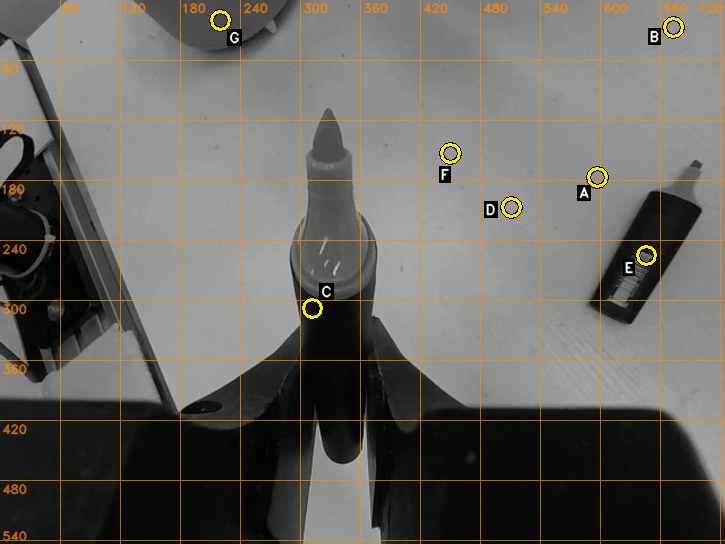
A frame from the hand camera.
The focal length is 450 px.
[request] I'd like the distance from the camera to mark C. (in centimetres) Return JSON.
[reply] {"value_cm": 8.5}
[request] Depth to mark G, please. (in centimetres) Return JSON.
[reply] {"value_cm": 35.2}
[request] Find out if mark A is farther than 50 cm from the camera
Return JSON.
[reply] {"value": false}
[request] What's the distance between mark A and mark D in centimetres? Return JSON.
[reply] {"value_cm": 5.4}
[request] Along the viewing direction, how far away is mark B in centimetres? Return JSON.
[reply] {"value_cm": 27.5}
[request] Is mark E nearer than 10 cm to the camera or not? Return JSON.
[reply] {"value": false}
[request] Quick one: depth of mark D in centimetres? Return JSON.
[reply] {"value_cm": 28.5}
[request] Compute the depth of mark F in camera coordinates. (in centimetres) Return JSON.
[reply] {"value_cm": 30.7}
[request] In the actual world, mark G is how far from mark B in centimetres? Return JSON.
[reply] {"value_cm": 32.2}
